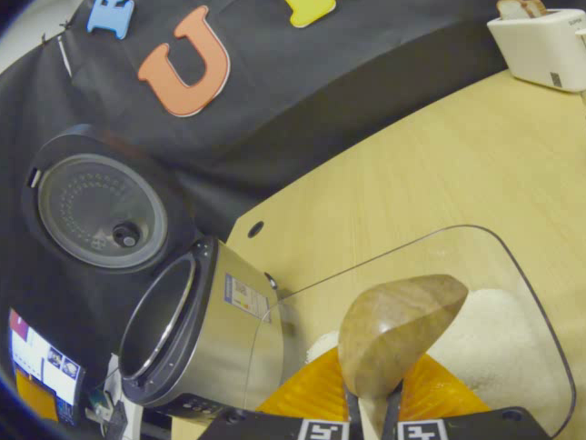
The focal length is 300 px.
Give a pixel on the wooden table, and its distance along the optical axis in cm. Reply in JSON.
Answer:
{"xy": [481, 165], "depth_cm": 37.1}

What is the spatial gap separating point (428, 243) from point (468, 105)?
429 millimetres

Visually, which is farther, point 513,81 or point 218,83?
point 218,83

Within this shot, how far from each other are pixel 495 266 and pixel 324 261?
260mm

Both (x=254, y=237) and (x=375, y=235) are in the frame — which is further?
(x=254, y=237)

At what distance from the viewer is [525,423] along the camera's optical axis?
0.046m

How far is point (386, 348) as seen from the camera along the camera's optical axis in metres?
0.085

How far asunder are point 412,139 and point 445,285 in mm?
559

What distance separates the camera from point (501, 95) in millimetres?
470

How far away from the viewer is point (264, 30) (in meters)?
0.567

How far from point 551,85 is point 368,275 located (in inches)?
19.38

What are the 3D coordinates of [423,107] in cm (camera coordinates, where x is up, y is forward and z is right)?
(31.3, 62.0, 29.5)

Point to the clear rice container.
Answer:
(517, 283)

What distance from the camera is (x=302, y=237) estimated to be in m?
0.554

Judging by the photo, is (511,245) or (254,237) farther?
(254,237)

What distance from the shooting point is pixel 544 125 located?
1.076 ft

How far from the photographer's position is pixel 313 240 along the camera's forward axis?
1.713 feet

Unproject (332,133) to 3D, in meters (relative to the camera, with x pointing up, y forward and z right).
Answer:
(0.250, 0.724, 0.090)

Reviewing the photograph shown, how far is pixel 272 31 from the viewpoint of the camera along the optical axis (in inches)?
22.23

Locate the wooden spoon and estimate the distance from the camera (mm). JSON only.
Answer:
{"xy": [399, 329], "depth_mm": 83}
